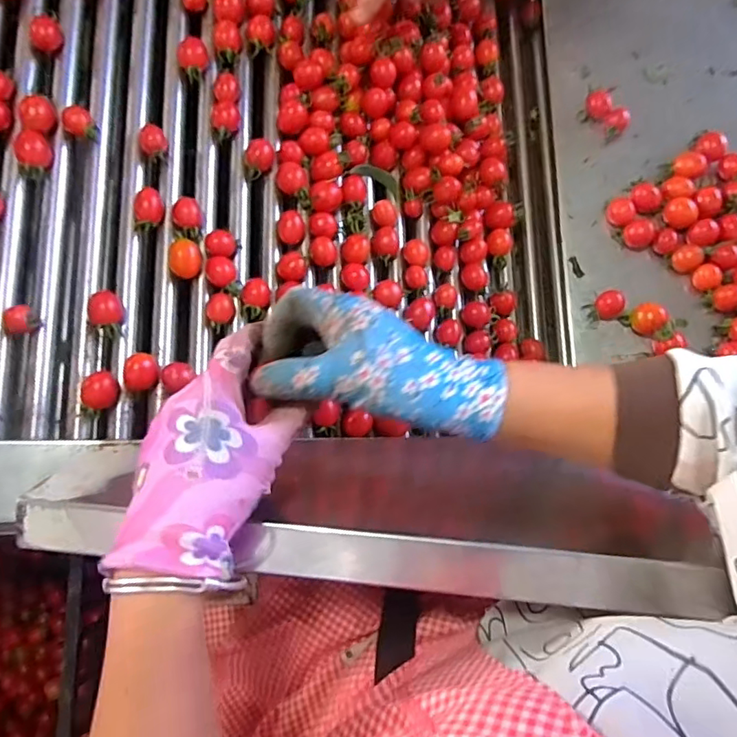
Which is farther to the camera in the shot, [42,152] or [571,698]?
[42,152]

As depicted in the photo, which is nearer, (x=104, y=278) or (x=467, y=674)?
(x=467, y=674)

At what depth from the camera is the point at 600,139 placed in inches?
22.02

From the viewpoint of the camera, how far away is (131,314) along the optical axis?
47.1 cm

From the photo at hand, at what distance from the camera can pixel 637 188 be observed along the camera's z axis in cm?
52.8

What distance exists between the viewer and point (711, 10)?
22.06 inches

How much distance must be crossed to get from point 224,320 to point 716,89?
21.20 inches

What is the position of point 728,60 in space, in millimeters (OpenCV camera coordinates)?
(365, -313, 547)

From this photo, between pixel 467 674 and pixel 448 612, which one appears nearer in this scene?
pixel 467 674

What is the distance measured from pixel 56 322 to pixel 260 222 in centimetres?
20.0

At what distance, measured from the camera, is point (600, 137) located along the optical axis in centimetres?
55.9

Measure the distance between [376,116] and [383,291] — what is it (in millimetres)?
182

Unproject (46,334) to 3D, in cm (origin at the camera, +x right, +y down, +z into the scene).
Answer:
(-26.8, -2.8, 45.0)

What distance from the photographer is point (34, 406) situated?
0.44 meters

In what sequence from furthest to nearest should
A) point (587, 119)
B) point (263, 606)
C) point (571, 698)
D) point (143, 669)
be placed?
point (587, 119), point (263, 606), point (143, 669), point (571, 698)

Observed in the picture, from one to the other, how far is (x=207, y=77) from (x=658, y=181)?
1.484 ft

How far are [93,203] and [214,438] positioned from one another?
1.039ft

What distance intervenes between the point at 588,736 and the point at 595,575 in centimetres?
14.1

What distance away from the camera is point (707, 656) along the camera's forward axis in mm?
229

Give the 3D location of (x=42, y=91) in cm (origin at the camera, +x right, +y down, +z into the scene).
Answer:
(-29.0, -24.6, 47.9)

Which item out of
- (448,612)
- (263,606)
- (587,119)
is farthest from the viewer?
(587,119)

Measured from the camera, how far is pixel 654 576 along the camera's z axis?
33.1 cm

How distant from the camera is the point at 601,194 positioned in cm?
55.0
